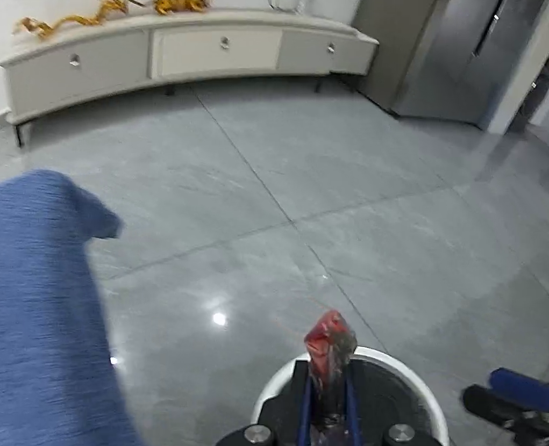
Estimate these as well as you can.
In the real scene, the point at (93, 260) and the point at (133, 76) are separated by eighty-six centimetres, point to point.
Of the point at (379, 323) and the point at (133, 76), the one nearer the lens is the point at (379, 323).
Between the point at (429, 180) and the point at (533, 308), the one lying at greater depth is the point at (429, 180).
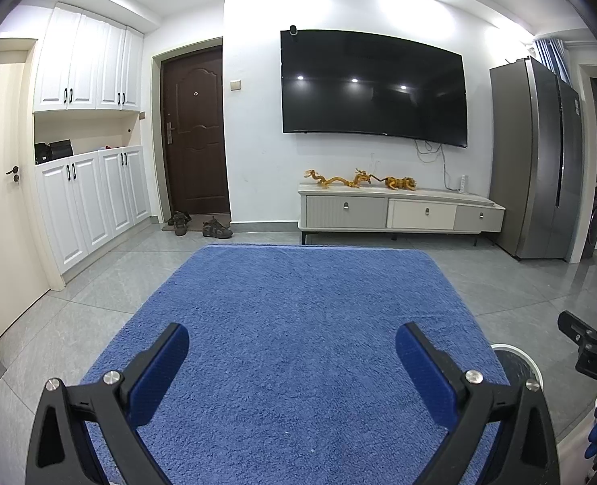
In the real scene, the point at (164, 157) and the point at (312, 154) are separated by one hundred seventy-five centimetres, point to point.
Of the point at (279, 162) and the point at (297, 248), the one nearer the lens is the point at (297, 248).
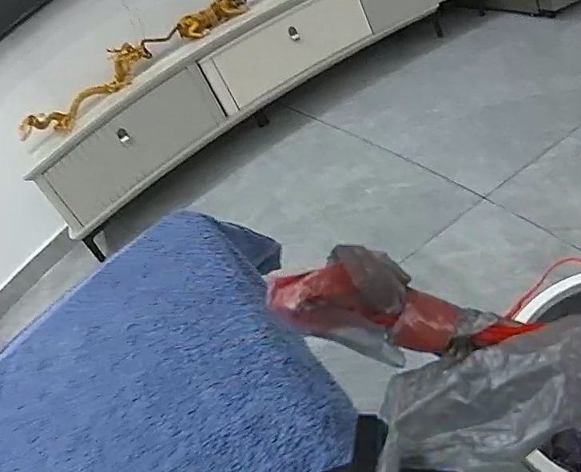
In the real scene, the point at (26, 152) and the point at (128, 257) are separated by one hundred thirty-six centimetres, point to point.
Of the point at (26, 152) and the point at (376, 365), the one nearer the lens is the point at (376, 365).
